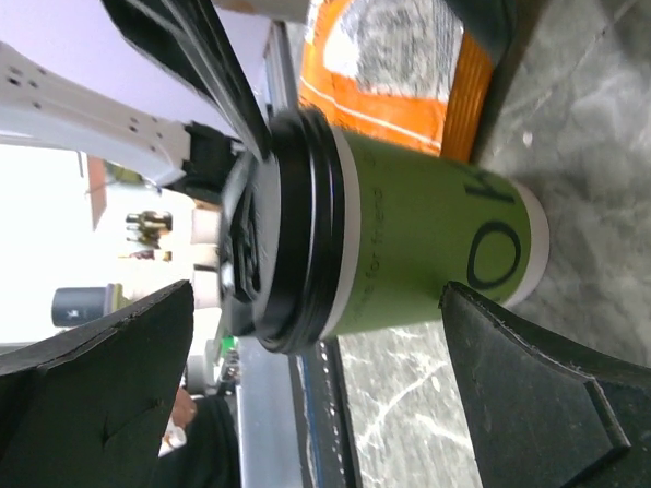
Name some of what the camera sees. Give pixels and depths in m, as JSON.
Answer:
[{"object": "cup", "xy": [414, 250], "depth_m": 0.138}]

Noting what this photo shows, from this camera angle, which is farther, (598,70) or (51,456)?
(598,70)

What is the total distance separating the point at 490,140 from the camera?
0.210 metres

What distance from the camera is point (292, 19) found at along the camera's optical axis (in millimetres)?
500

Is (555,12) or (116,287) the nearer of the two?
(555,12)

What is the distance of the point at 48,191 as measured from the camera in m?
2.479

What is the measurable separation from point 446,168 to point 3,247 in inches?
118.43

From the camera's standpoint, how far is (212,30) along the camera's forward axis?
111 millimetres

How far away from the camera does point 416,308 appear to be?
0.492 ft

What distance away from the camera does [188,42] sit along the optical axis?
4.63 inches

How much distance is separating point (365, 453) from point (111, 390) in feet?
0.915

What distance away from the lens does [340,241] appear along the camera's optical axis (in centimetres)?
12.6

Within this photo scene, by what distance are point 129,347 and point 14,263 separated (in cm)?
299.4

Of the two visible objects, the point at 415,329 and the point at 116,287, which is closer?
the point at 415,329

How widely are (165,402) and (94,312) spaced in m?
2.589

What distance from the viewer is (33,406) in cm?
7.1

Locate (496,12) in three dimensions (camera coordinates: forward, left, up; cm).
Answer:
(13.8, -5.6, 7.7)

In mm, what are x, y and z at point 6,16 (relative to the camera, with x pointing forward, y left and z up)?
(642, 479, 341)
